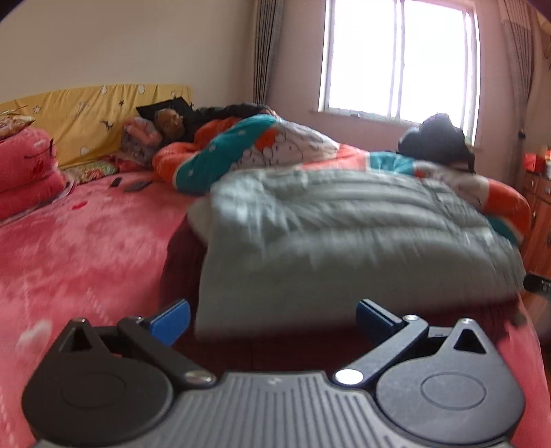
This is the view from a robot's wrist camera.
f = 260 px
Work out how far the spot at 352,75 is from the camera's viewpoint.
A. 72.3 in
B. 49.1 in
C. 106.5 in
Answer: A
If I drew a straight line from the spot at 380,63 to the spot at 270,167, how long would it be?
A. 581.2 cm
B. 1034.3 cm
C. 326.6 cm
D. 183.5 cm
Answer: D
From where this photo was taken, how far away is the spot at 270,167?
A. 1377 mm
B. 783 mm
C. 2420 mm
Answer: B
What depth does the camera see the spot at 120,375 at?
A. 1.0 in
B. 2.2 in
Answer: B
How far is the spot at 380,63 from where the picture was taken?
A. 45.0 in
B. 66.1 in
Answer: B
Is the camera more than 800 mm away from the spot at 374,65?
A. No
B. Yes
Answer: B
